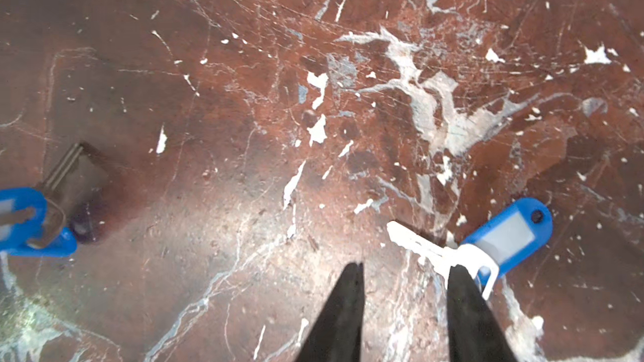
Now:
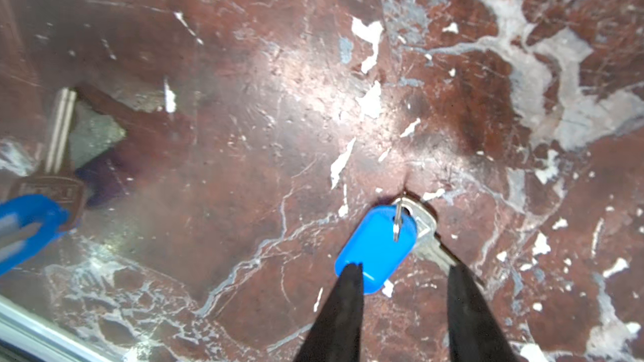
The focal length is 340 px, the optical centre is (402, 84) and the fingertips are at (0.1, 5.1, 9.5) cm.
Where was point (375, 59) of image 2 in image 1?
[322, 99]
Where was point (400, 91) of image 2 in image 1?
[338, 120]
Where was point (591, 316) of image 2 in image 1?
[502, 315]
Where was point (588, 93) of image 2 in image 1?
[460, 112]
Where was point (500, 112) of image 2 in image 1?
[407, 130]
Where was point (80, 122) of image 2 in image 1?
[78, 168]
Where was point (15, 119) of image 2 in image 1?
[12, 172]
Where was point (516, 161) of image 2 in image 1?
[422, 168]
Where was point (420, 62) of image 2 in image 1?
[352, 99]
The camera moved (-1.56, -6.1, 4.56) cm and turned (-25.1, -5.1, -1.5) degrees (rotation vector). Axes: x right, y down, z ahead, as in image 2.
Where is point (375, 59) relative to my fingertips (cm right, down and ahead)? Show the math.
In image 1: (322, 99)
Lens distortion: small
Corrected for the turn = (322, 99) rotated by (25.1, 5.1, 1.5) degrees = (350, -58)
Disparity in y = -58 - 59 = -117 px
Pixels from centre = -58 - 84 = -142 px
Depth = (focal length * move down - pixels from centre * move ahead) / disparity = (340 * (-6.1) - (-142) * 4.56) / (-117) = (-2074 - (-647.52)) / (-117) = -1426.48 / (-117) = 12.2 cm
Right of the camera = (x - centre x) * depth / focal length = (375 - 402) * 12.2 / 340 = -1.0 cm
Down from the camera = (y - centre y) * depth / focal length = (59 - 84) * 12.2 / 340 = -0.9 cm
From the fingertips = (right, down, depth) - fingertips = (-1.0, -0.9, 12.2) - (0.1, 5.1, 9.5) = (-1.1, -6.0, 2.7) cm
Would closing now pinch that exact spot? no
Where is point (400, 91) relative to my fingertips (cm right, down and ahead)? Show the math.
In image 1: (338, 120)
Lens distortion: small
Corrected for the turn = (338, 120) rotated by (25.1, 5.1, 1.5) degrees = (368, -34)
Disparity in y = -34 - 91 = -125 px
Pixels from centre = -34 - 84 = -118 px
Depth = (focal length * move down - pixels from centre * move ahead) / disparity = (340 * (-6.1) - (-118) * 4.56) / (-125) = (-2074 - (-538.08)) / (-125) = -1535.92 / (-125) = 12.3 cm
Right of the camera = (x - centre x) * depth / focal length = (400 - 402) * 12.3 / 340 = -0.1 cm
Down from the camera = (y - centre y) * depth / focal length = (91 - 84) * 12.3 / 340 = 0.3 cm
From the fingertips = (right, down, depth) - fingertips = (-0.1, 0.3, 12.3) - (0.1, 5.1, 9.5) = (-0.2, -4.8, 2.8) cm
Would closing now pinch that exact spot? no
